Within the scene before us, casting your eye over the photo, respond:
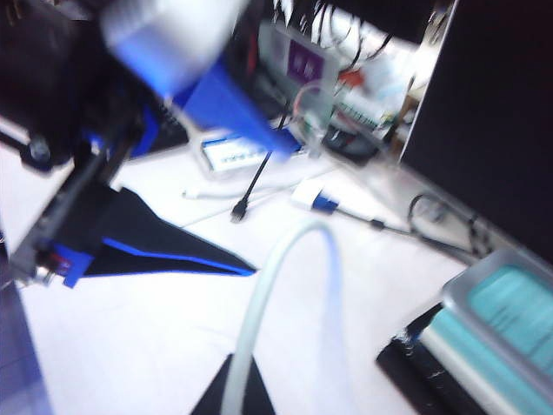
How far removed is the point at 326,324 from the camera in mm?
512

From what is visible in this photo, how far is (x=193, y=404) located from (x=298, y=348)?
13.5cm

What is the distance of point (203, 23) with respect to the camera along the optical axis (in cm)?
11.6

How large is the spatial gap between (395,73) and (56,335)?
2.462 feet

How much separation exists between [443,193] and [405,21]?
0.347m

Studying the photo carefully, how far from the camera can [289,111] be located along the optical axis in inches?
35.11

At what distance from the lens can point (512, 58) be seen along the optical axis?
0.327 meters

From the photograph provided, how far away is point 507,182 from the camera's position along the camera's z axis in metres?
0.370

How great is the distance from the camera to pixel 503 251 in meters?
0.485

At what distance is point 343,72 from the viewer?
0.854 m

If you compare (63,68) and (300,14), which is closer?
(63,68)

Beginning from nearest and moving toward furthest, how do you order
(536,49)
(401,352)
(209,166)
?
(536,49) → (401,352) → (209,166)

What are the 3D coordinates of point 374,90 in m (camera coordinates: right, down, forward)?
(0.207, -0.248, 0.834)

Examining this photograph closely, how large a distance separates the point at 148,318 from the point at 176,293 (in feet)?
0.155

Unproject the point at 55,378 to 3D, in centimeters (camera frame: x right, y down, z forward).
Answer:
(-24.1, 18.6, 43.6)

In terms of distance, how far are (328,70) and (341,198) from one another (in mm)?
258

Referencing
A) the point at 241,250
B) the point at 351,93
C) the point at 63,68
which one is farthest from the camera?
the point at 351,93

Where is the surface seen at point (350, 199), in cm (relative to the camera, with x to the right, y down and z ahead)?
(13.3, -1.4, 70.3)

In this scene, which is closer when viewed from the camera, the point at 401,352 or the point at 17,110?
the point at 17,110

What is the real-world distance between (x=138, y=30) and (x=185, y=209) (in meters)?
0.547

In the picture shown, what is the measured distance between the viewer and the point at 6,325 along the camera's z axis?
3.984 feet

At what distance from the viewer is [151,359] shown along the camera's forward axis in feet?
1.509

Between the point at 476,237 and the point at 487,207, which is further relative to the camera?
the point at 476,237
